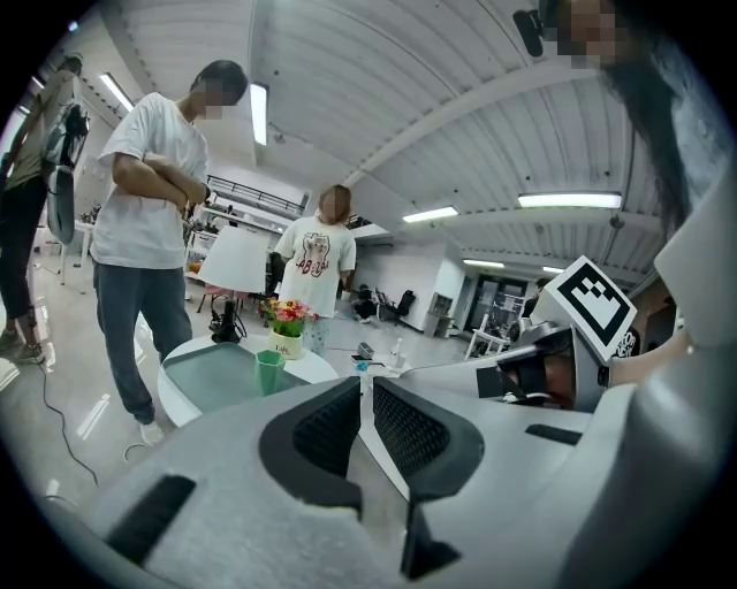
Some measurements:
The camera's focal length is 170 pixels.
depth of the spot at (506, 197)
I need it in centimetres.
202.3 centimetres.
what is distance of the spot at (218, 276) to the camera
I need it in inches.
14.5 inches.
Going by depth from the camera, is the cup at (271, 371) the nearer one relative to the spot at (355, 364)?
Yes.
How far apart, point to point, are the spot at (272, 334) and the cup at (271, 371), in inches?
8.7 inches.
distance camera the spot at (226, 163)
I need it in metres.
2.554 metres.
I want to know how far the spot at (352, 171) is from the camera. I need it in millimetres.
2750 millimetres.
